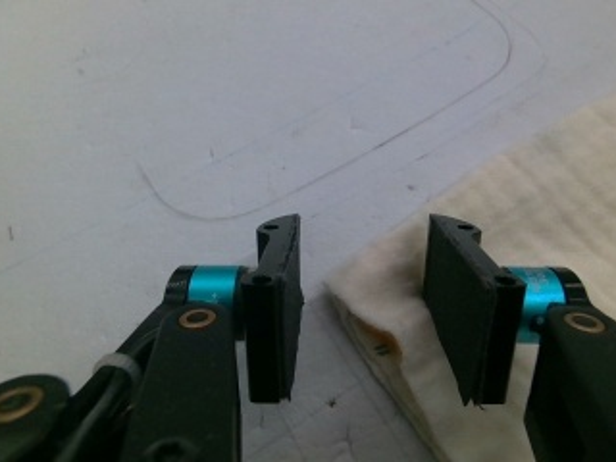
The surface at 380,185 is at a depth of 128 millimetres.
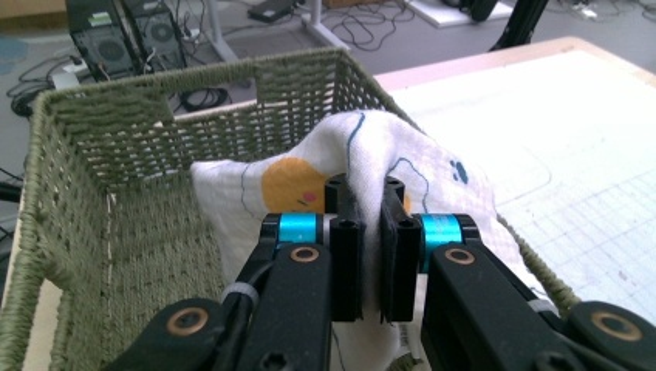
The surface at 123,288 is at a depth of 271 millimetres.
